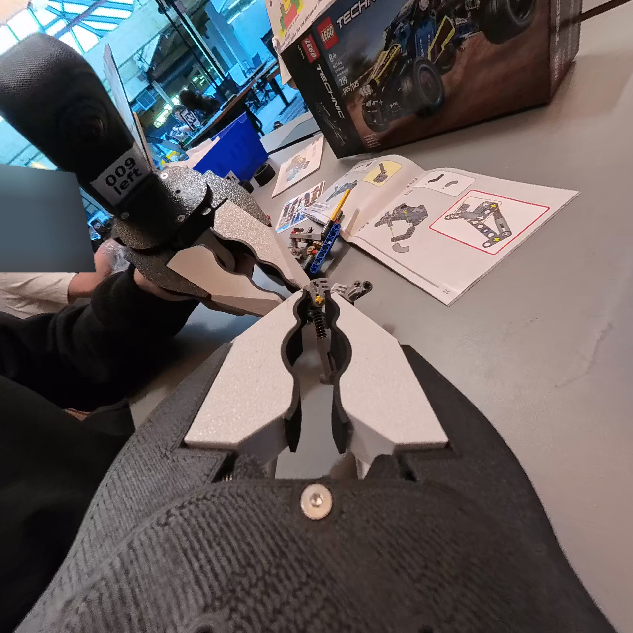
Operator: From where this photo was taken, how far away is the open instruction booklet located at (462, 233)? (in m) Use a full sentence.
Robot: The open instruction booklet located at (462, 233) has a depth from the camera of 0.193 meters.
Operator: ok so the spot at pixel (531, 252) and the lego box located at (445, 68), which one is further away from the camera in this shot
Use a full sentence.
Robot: Looking at the spot at pixel (531, 252) and the lego box located at (445, 68), the one further back is the lego box located at (445, 68).
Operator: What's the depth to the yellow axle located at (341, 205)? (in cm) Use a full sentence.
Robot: In camera coordinates, the yellow axle located at (341, 205) has a depth of 26.2 centimeters.
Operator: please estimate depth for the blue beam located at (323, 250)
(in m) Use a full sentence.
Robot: From the lens, the blue beam located at (323, 250) is about 0.254 meters away.
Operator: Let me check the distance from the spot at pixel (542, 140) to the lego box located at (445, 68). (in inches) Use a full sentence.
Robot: The distance of the spot at pixel (542, 140) from the lego box located at (445, 68) is about 4.3 inches.
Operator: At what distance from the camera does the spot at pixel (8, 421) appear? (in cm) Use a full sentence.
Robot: The spot at pixel (8, 421) lies at roughly 23.0 centimeters from the camera.
